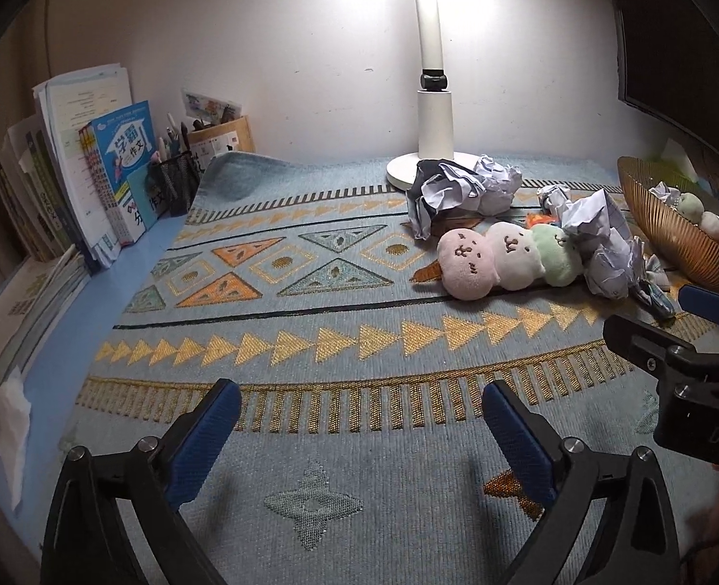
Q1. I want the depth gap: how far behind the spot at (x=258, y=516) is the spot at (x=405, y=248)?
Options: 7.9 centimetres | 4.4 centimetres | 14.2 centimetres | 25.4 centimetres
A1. 14.2 centimetres

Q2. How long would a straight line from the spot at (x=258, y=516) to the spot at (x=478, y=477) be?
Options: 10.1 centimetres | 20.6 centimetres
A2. 10.1 centimetres

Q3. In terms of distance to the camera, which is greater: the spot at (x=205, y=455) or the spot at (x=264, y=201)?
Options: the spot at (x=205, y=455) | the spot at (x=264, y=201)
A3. the spot at (x=264, y=201)

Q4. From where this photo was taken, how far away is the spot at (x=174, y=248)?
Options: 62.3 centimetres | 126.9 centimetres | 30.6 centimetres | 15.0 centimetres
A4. 30.6 centimetres

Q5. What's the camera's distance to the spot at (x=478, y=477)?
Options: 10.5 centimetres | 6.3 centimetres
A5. 10.5 centimetres

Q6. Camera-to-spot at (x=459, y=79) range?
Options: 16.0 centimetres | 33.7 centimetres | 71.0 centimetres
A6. 33.7 centimetres

